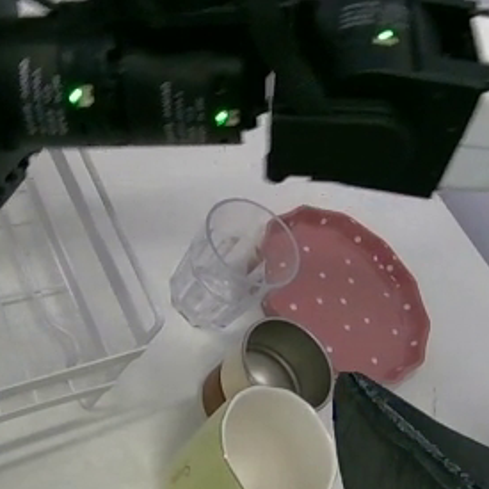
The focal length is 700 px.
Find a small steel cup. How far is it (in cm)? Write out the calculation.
Pixel: (280, 352)
Opposite edges: (216, 368), (329, 361)
Size in the image = √((329 - 216)² + (368 - 361)²) = 113 px
Real size ≈ 8.7 cm
Depth = focal length × real size / size in the image = 700 × 8.7 / 113 = 53.9 cm
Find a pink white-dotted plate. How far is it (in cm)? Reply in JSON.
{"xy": [354, 296], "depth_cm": 68.7}
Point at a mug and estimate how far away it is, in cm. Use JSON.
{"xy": [287, 480], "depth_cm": 45.2}
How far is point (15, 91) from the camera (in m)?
0.275
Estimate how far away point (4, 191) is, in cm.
30.4
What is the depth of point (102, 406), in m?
0.516
